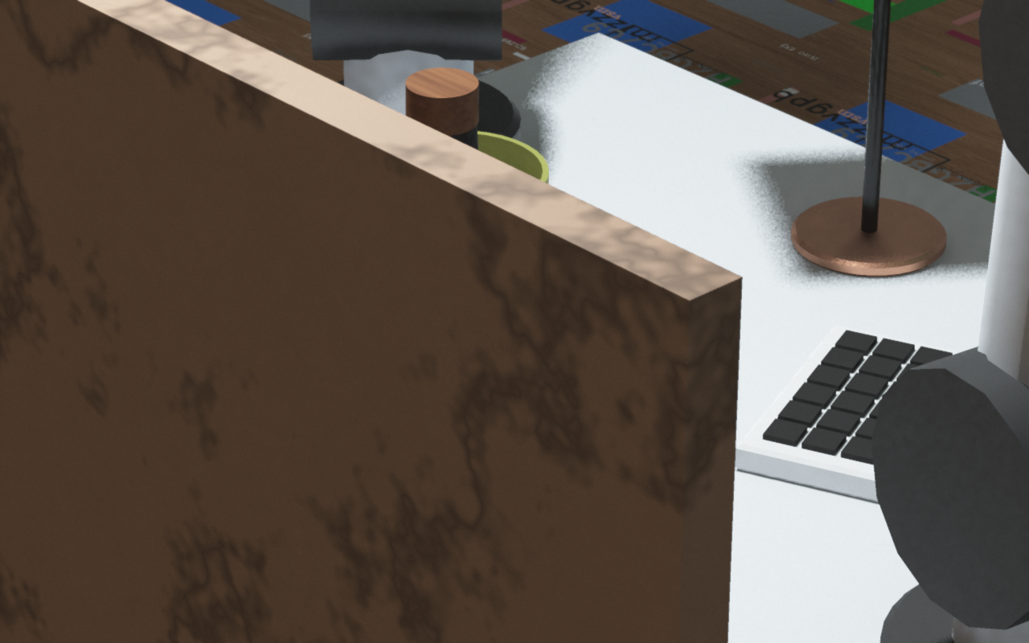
Camera-to-spot at pixel [404, 56] range? -> Estimated at 1.83 m.
Say the depth of the spot at pixel [914, 347]. -> The camera is 1.70 m from the spot at pixel [914, 347].
How far into the scene is the spot at pixel [350, 21], counting from the camera? -> Around 1.81 m.
The spot at pixel [258, 108] nearer to the lens than the spot at pixel [879, 513]? Return a boolean. -> True
i need the depth for the spot at pixel [485, 3] -> Around 1.81 m.
I want to know how far the spot at pixel [987, 210] is from the camera. -> 1.86 m from the camera.
